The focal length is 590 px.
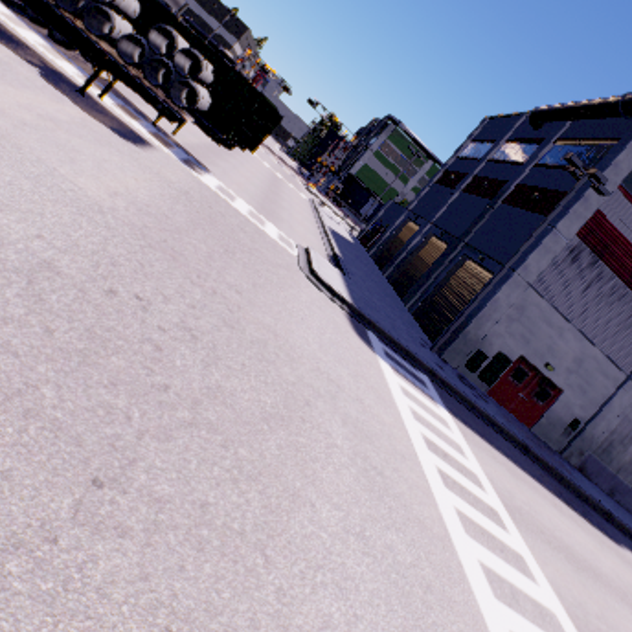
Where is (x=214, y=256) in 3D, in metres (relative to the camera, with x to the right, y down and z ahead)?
(-2.09, -1.36, 13.29)

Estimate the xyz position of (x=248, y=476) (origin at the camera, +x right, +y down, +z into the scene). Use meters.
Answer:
(-0.64, 1.67, 6.62)

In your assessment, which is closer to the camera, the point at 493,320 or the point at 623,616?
the point at 623,616

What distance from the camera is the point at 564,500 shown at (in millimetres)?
19146

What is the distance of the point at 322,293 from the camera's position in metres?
19.1

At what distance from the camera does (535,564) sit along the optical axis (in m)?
11.0

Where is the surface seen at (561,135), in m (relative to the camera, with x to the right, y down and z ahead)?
(13.65, -10.08, 30.13)

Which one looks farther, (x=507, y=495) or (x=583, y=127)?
(x=583, y=127)

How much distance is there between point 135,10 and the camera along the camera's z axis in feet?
60.3

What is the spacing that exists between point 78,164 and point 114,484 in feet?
27.6

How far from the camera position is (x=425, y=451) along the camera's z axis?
1222 cm

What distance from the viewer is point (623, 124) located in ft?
80.8

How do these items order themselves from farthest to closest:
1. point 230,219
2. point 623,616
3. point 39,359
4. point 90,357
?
point 230,219
point 623,616
point 90,357
point 39,359

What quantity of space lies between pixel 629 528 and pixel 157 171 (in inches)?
864

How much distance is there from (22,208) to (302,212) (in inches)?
1231

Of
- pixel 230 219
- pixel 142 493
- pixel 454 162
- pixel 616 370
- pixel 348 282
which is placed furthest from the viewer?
pixel 454 162

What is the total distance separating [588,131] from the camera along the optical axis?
27.4 m

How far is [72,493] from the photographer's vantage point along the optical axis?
15.6ft

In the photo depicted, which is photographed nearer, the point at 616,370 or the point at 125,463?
the point at 125,463

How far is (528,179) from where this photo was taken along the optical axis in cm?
3008

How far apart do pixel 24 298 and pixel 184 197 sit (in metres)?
10.2

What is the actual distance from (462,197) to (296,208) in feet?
35.9

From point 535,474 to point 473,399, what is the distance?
11.4ft
